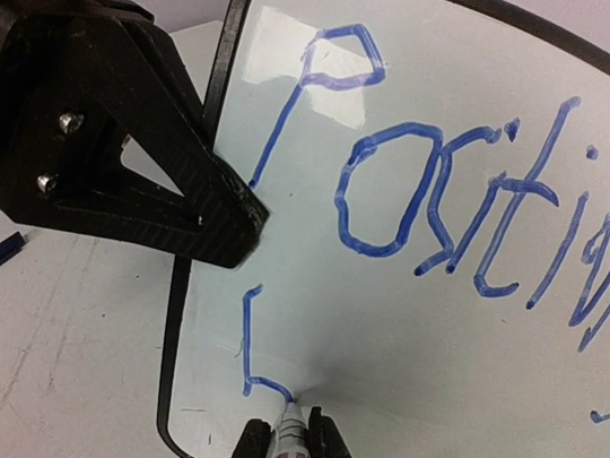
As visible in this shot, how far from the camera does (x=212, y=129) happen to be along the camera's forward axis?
0.114 meters

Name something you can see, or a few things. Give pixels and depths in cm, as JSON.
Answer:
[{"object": "whiteboard", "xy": [443, 397], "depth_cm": 12.7}, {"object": "marker", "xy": [293, 432], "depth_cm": 8.6}]

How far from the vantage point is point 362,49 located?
9.8 cm

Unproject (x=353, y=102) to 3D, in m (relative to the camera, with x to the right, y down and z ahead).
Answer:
(0.013, -0.035, 0.104)

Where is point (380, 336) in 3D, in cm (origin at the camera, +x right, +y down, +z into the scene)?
(2.5, 3.6, 12.5)

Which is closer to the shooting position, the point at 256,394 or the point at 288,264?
the point at 288,264

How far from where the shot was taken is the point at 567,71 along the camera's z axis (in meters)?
0.086

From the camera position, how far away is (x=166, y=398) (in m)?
0.158

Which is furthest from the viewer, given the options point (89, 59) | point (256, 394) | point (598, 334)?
point (256, 394)

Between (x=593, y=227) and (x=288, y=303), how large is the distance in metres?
0.102

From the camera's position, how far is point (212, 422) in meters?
0.157

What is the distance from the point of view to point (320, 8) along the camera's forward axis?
0.316 feet

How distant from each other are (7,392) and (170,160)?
0.674ft

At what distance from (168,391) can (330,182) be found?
0.118 m

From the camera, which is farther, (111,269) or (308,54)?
(111,269)

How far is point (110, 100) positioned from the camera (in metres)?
0.090

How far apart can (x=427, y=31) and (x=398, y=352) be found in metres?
0.100

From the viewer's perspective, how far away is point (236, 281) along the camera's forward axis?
0.130 metres
